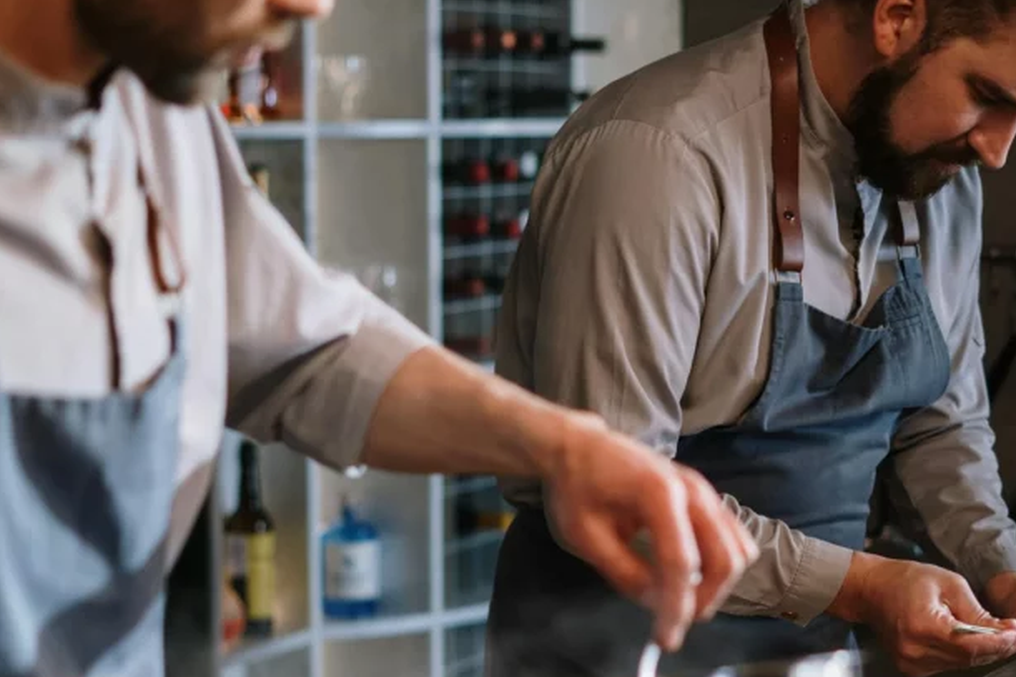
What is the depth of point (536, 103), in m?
4.008
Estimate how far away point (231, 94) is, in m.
3.441
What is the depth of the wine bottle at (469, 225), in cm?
387.9
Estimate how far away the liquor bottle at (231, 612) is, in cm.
352.7
